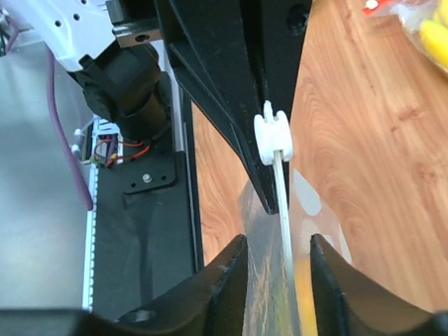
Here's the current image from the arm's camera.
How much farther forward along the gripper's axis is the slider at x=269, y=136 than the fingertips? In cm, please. 1.9 cm or so.
